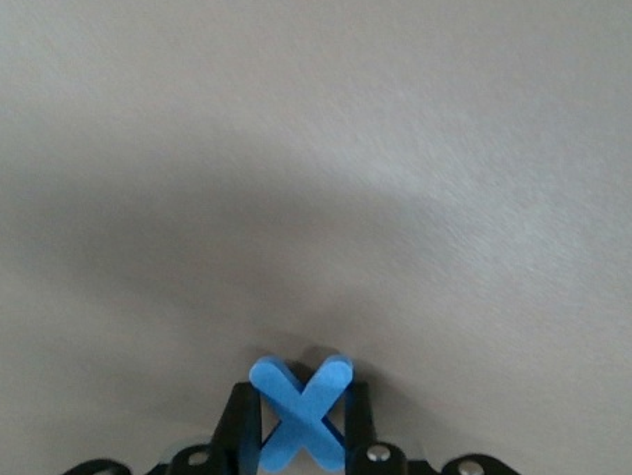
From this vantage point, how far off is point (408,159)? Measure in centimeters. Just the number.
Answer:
16.1
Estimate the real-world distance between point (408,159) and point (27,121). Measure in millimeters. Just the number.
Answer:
116
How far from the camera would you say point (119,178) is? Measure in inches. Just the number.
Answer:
6.5
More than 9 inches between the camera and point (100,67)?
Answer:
no
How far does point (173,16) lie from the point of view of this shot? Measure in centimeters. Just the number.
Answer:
16.1
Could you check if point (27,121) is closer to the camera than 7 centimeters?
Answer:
no
